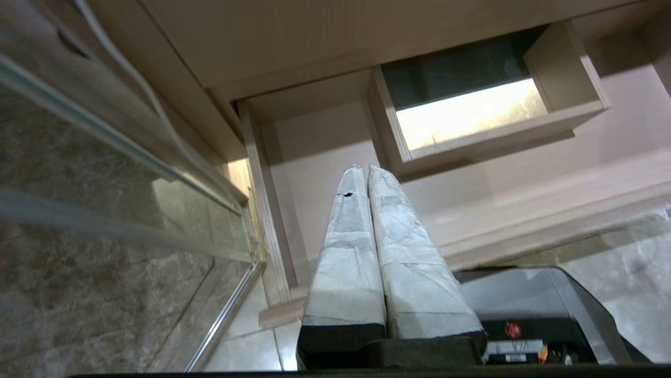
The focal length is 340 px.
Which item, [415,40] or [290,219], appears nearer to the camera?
[415,40]

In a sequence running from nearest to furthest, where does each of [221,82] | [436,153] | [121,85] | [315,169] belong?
[121,85]
[221,82]
[436,153]
[315,169]

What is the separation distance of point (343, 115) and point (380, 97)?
0.405 ft

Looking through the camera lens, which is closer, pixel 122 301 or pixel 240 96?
pixel 240 96

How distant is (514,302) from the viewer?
674 mm

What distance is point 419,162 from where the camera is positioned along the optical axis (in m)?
0.66

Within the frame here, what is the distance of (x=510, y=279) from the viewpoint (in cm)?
68.5

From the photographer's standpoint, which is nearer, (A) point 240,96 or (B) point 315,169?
(A) point 240,96

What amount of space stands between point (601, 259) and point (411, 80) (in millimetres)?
714

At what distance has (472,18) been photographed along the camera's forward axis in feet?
1.73

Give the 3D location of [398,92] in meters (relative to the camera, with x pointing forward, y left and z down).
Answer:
(0.801, -0.147, -0.244)

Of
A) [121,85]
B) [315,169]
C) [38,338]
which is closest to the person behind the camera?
[121,85]

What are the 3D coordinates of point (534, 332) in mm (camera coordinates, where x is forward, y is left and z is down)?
(662, -387, 264)

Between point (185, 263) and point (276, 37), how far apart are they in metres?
0.67

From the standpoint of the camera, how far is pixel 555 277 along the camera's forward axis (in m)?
0.69

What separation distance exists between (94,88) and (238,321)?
69.9cm

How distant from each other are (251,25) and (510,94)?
647 millimetres

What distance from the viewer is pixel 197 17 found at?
379 millimetres

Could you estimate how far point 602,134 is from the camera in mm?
742

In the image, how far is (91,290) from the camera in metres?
0.88

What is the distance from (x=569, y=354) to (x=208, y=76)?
32.25 inches

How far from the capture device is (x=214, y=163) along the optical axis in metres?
0.67

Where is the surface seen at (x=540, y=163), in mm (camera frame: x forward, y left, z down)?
(727, -438, -71)
